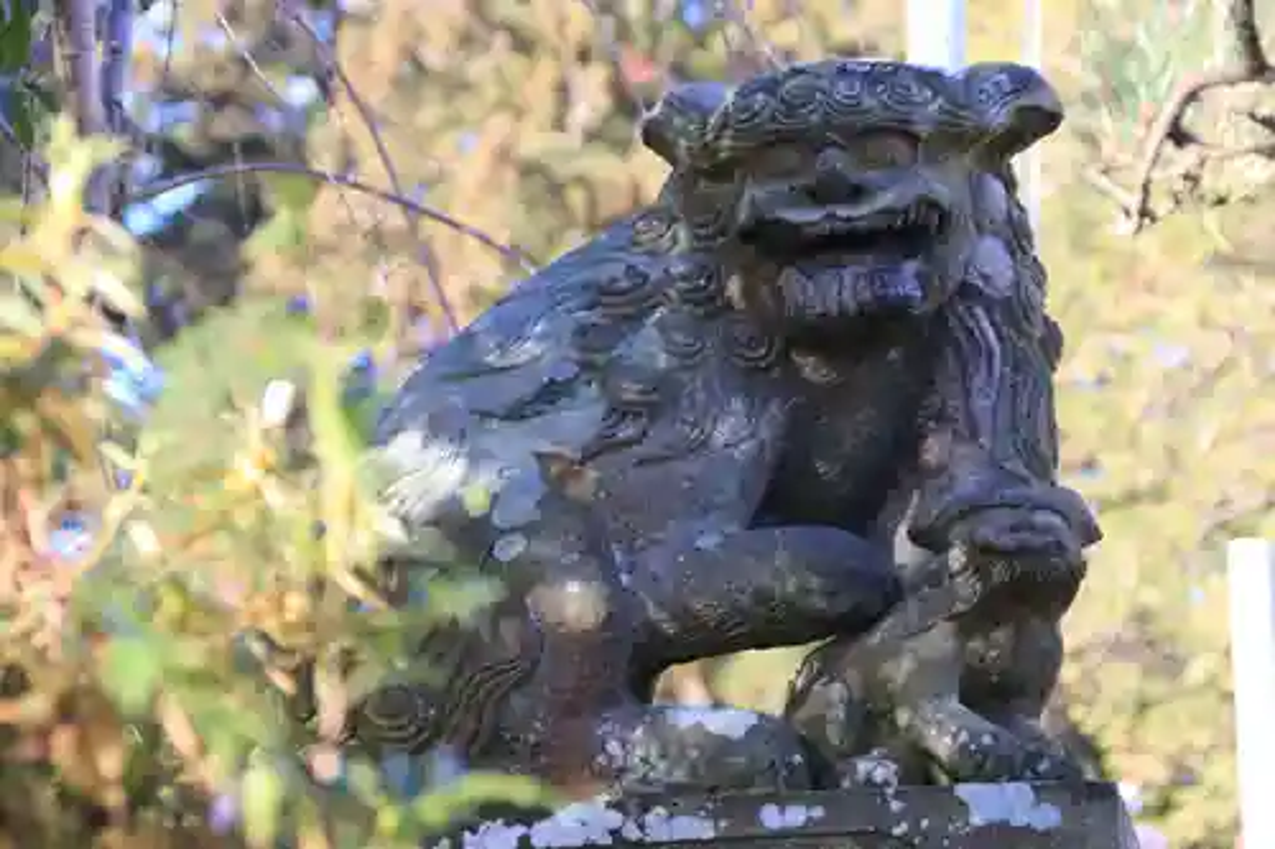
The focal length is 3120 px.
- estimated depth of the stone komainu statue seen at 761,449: 2.57 meters
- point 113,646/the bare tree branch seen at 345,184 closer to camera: point 113,646
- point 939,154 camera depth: 2.57 meters
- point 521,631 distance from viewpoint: 2.49 meters
